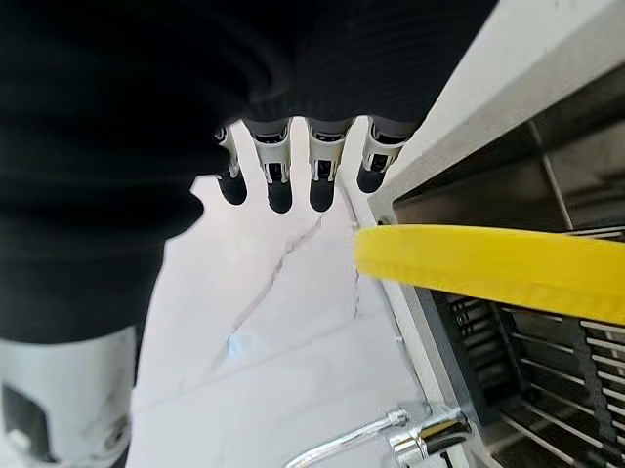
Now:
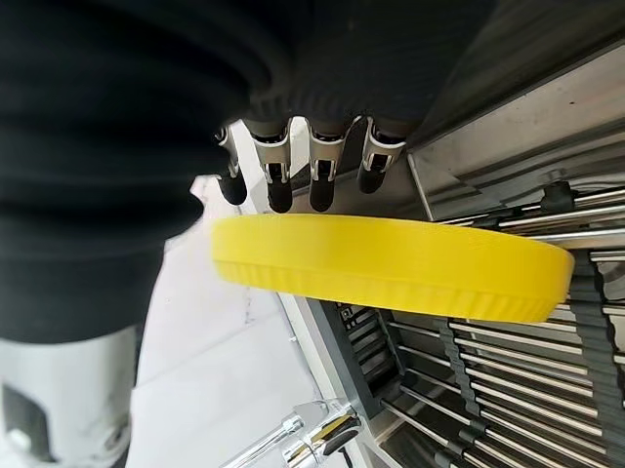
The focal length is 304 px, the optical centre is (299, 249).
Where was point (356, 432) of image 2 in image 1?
[464, 439]
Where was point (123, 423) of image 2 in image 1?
on the gripper
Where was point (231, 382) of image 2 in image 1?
[339, 369]
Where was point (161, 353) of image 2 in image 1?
[283, 334]
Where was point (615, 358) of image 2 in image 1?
out of view
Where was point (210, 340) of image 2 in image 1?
[322, 329]
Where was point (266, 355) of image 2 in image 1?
[371, 349]
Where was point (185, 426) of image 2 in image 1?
[298, 400]
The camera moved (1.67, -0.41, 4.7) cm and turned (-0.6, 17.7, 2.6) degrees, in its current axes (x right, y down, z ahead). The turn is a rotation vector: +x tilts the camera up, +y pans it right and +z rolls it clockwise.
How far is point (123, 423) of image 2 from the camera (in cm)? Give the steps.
Match in image 1: it moves with the camera, so can't triangulate
Estimated depth ~ 7.6 cm
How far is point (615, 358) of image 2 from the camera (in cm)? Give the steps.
Match in image 1: out of view, so can't triangulate
Estimated depth ~ 18.7 cm
